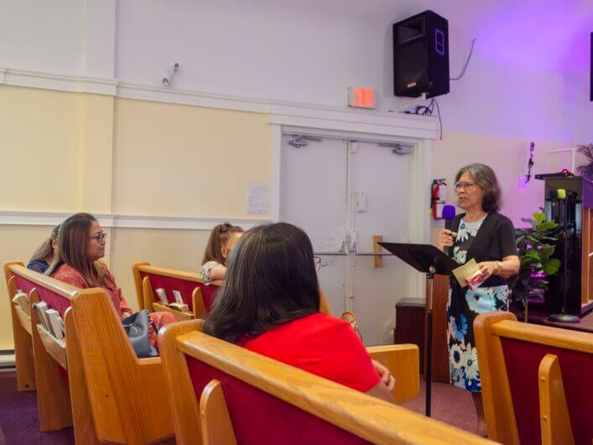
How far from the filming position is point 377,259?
5459 millimetres

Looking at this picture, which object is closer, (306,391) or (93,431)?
(306,391)

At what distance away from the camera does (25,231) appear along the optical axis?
4.09m

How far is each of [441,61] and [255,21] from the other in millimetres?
1778

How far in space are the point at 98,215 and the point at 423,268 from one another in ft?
8.73

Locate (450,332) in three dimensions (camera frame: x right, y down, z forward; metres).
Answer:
(0.77, 0.54, 2.80)

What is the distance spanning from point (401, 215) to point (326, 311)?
11.7 feet

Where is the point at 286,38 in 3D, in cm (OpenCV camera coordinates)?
(-9, -165, 504)

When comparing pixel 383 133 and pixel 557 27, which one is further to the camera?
pixel 557 27

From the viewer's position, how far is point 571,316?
4239 mm

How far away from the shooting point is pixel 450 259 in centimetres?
244

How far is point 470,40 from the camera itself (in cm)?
591

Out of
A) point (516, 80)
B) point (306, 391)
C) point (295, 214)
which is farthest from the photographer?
point (516, 80)

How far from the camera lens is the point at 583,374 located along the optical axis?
3.70ft

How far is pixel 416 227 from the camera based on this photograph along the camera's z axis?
221 inches

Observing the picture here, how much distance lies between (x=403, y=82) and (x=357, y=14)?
769mm

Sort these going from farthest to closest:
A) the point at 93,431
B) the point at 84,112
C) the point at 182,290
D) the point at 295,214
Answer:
the point at 295,214
the point at 84,112
the point at 182,290
the point at 93,431

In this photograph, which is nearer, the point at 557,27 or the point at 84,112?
the point at 84,112

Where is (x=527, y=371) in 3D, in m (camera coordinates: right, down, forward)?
(0.51, 0.33, 1.24)

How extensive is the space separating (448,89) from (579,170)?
7.80ft

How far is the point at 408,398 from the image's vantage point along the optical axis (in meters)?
2.05

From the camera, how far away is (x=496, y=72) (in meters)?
6.08

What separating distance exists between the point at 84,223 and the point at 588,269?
163 inches
